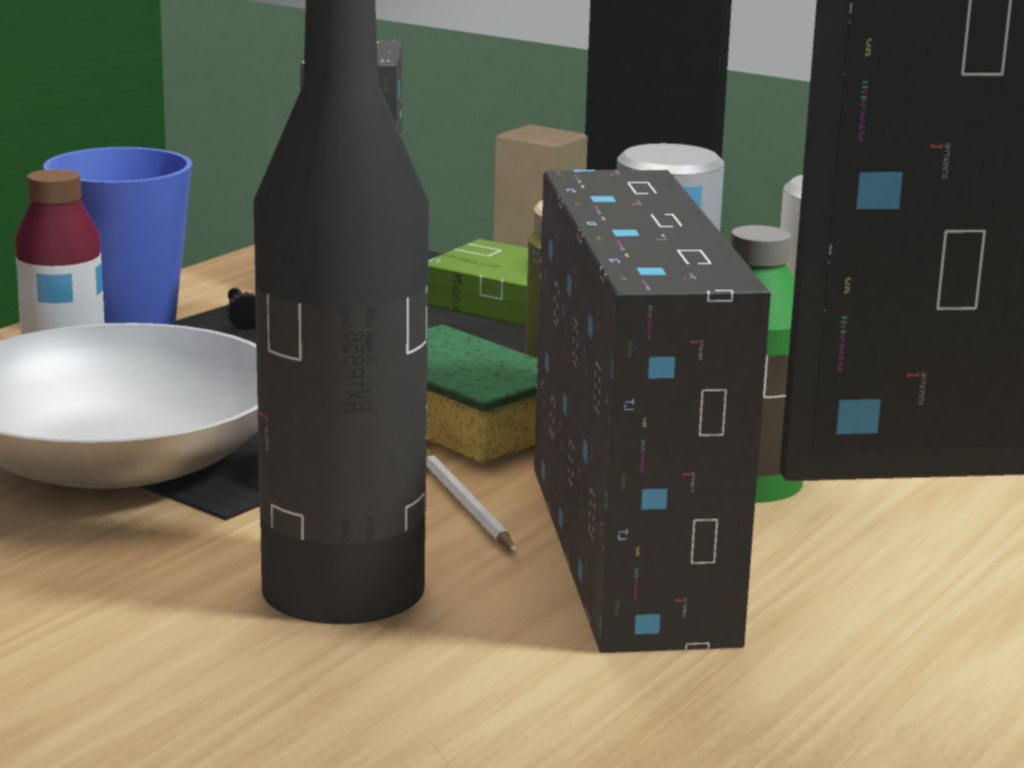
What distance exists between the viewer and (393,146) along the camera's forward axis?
827mm

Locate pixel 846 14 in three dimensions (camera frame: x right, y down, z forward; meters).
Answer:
(0.110, -0.121, 0.639)

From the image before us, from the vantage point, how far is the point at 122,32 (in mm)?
3183

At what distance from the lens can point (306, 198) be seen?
32.06 inches

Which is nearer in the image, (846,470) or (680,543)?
(846,470)

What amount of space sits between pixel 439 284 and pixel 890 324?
646mm

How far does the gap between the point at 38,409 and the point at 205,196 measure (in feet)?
11.282

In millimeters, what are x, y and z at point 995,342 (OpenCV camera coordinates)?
(170, -15, 686)

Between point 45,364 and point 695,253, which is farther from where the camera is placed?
point 45,364

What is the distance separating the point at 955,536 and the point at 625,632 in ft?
0.718

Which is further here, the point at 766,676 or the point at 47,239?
the point at 47,239

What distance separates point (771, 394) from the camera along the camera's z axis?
996 mm

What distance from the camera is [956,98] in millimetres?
653

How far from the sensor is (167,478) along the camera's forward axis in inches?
38.94

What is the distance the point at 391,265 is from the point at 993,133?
274mm

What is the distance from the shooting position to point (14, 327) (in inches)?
49.24

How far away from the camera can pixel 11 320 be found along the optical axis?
311.3cm

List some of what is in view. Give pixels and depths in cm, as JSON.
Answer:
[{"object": "cup", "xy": [135, 226], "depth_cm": 118.9}, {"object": "bottle", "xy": [58, 256], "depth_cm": 112.9}]
